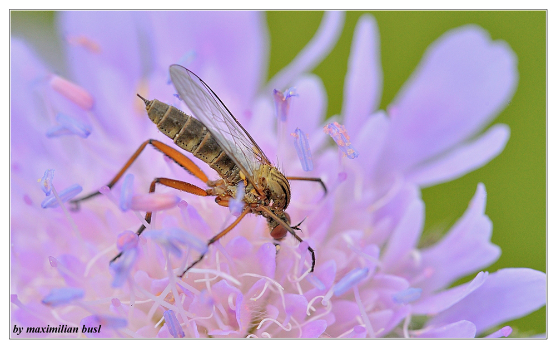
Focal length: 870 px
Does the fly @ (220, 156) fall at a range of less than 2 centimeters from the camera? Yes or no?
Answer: no
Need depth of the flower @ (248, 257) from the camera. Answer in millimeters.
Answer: 36 millimeters
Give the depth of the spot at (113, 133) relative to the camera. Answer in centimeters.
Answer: 4.2 centimeters
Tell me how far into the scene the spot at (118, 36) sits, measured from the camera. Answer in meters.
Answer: 0.044 meters
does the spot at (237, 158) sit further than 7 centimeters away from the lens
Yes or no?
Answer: no
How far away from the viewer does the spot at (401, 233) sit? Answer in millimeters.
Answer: 37 millimeters
